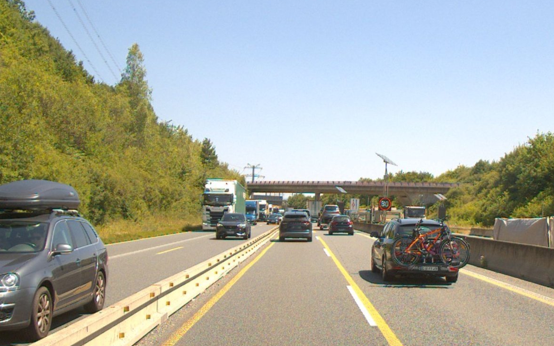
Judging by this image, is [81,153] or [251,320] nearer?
[251,320]

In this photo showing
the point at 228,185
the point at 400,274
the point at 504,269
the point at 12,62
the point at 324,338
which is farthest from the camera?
the point at 228,185

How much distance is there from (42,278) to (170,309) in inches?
84.3

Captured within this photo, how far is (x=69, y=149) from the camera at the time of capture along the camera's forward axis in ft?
165

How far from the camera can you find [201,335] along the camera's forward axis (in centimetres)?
955

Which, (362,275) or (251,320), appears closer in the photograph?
(251,320)

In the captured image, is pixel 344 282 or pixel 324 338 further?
pixel 344 282

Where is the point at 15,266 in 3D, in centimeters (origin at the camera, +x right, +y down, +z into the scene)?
(-326, 112, 973)

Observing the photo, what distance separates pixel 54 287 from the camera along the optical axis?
9831 millimetres

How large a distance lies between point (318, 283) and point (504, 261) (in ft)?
25.1

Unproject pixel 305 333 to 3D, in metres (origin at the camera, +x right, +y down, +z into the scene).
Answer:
(0.37, 1.97, 9.78)

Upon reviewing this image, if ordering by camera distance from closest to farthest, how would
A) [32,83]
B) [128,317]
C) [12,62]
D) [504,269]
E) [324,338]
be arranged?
[128,317] → [324,338] → [504,269] → [32,83] → [12,62]

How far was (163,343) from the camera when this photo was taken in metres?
9.02

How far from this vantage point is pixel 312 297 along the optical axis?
14020 mm

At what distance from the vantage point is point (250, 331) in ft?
32.5

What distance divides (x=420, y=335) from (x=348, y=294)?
16.1ft

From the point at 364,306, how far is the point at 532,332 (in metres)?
3.36

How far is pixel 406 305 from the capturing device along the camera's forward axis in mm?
12790

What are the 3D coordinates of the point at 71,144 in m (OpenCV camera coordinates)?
(-13.79, -1.78, 52.49)

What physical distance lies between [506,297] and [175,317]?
665 centimetres

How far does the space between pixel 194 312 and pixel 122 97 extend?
7171 cm

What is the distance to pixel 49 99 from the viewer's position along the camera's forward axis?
5313cm

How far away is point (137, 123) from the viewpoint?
8070 cm
